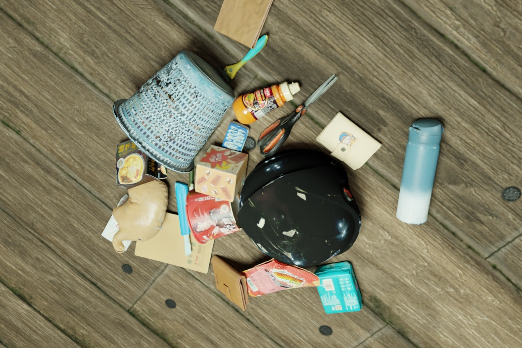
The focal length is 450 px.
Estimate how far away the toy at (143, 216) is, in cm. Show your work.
Edge pixels: (164, 182), (116, 251)
True span ≈ 21.7 cm
Apparent span = sqrt((164 - 116)^2 + (251 - 182)^2) = 84 px
Distance from the camera = focal length * true span / apparent span = 450 * 21.7 / 84 = 116.2 cm
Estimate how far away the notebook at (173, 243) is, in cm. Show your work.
Edge pixels: (136, 242), (210, 261)
True span ≈ 20.6 cm
Apparent span = sqrt((210 - 136)^2 + (261 - 242)^2) = 76 px
Distance from the camera = focal length * true span / apparent span = 450 * 20.6 / 76 = 122.0 cm
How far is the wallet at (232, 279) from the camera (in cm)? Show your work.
Edge pixels: (213, 256), (245, 309)
True span ≈ 16.5 cm
Apparent span = sqrt((245 - 213)^2 + (309 - 256)^2) = 62 px
Distance from the camera = focal length * true span / apparent span = 450 * 16.5 / 62 = 119.8 cm
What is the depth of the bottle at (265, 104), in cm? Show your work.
Edge pixels: (236, 118), (298, 82)
True span ≈ 15.6 cm
Apparent span = sqrt((298 - 236)^2 + (118 - 82)^2) = 72 px
Distance from the camera = focal length * true span / apparent span = 450 * 15.6 / 72 = 97.5 cm
